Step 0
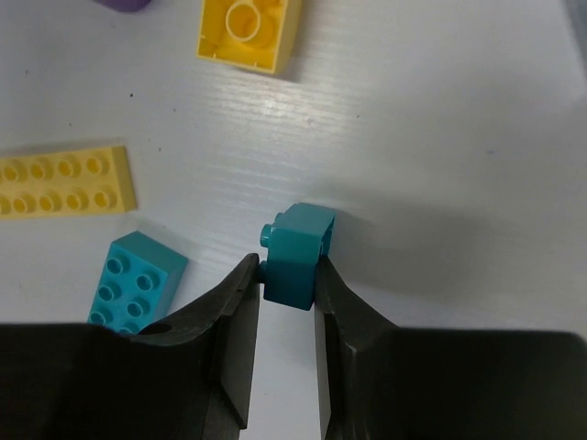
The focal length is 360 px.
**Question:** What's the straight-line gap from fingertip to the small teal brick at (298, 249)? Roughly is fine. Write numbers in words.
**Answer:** Nineteen millimetres.

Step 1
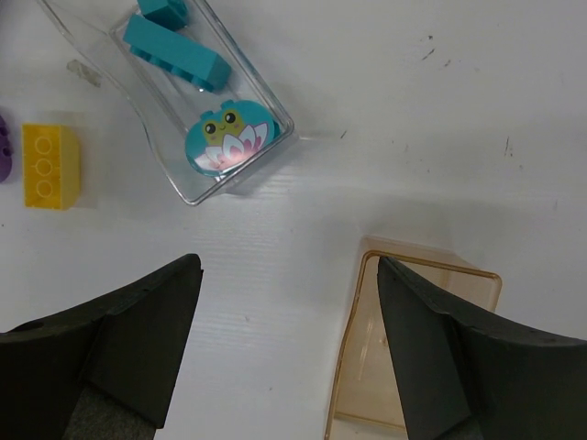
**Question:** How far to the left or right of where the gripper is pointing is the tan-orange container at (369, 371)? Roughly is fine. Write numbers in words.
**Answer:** Right: fifty-nine millimetres.

